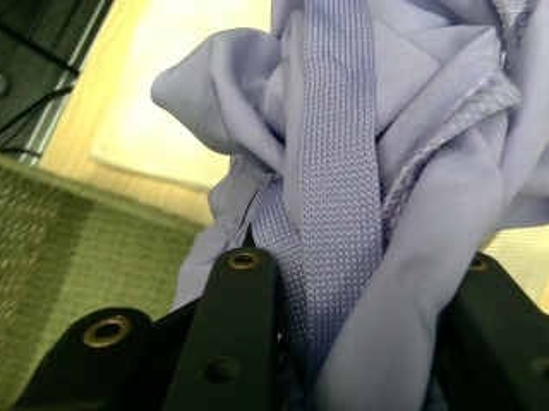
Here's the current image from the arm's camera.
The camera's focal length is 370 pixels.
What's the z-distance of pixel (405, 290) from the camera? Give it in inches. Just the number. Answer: 2.6
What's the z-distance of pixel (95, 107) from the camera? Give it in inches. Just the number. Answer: 16.9
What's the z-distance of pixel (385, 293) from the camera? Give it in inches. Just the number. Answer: 2.6
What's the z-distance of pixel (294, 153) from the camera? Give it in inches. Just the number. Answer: 3.3
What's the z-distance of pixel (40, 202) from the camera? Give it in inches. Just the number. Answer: 15.6
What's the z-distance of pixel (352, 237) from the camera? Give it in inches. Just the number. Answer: 3.0
